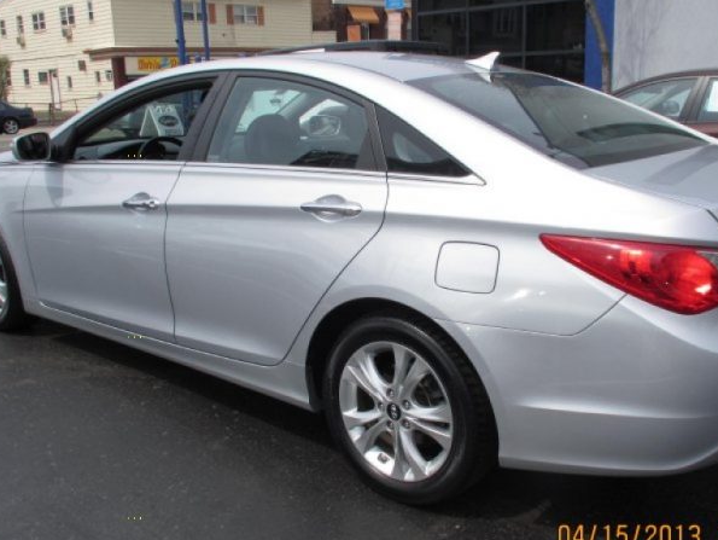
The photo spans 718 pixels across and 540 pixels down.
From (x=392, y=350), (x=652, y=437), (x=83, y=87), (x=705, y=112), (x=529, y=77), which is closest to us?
(x=652, y=437)

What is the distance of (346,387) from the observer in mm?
2926

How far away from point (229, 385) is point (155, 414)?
455mm

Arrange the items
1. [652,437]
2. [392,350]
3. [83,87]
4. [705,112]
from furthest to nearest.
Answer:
[83,87] → [705,112] → [392,350] → [652,437]

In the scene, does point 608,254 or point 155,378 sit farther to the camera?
point 155,378

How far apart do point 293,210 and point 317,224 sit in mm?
136

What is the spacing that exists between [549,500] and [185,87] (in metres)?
2.42

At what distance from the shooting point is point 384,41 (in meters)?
4.34

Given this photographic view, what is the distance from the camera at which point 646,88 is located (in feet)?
24.1

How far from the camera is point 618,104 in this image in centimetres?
356

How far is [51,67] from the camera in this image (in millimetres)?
47207

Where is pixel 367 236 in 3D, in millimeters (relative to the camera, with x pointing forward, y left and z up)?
(2762, -30, 119)

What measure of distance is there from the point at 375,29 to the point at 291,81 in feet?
191

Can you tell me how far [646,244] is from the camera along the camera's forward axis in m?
2.26

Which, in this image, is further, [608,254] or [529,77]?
[529,77]

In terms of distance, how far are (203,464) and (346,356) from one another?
0.83m

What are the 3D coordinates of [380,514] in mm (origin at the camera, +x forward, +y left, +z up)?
(2833, -79, -881)

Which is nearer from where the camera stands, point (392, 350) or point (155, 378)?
point (392, 350)

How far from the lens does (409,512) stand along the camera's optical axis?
9.28ft

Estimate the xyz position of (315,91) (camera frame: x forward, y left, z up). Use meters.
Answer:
(3.19, 0.18, 0.72)

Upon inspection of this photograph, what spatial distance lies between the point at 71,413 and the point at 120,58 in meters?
42.3

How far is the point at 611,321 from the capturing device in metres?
2.26

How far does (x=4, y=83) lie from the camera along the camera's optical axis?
1720 inches
